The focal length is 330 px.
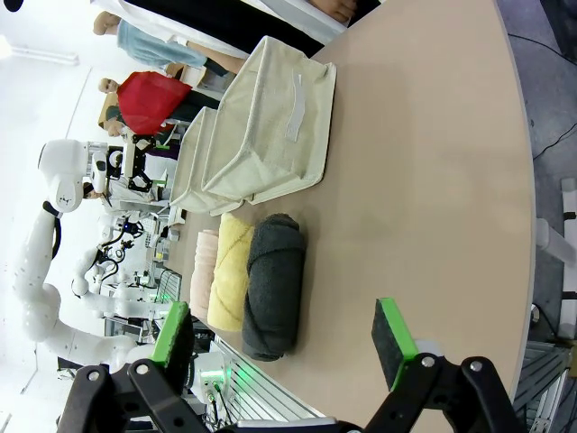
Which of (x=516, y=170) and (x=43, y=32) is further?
(x=43, y=32)

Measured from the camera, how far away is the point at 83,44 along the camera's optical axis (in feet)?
13.17

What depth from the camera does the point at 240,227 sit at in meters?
0.62

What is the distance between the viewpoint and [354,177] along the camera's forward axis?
1.410 ft

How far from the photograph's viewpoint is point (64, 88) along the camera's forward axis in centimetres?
452.1

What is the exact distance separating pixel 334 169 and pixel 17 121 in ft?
20.29

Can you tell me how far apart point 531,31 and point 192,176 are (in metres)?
1.46

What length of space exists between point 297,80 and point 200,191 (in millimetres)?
344

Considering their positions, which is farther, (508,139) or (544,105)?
(544,105)

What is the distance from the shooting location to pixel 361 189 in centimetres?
41.2

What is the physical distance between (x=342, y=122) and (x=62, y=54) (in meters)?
5.98

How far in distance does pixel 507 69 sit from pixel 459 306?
0.23 m

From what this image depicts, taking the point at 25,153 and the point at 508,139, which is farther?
the point at 25,153

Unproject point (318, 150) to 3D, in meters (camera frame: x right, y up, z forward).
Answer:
(0.045, 0.110, 0.491)

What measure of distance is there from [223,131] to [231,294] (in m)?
0.35

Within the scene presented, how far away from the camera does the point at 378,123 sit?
404 mm

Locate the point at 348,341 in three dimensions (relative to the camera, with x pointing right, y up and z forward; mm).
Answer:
(72, -144, 375)

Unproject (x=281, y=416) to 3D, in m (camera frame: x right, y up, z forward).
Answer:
(-0.018, -0.478, 0.714)

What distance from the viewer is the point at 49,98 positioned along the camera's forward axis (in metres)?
4.37

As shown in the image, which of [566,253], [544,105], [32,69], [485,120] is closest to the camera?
[485,120]

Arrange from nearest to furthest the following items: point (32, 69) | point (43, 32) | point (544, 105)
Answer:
point (544, 105), point (43, 32), point (32, 69)

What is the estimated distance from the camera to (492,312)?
9.01 inches

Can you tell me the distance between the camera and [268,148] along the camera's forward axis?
45.2cm
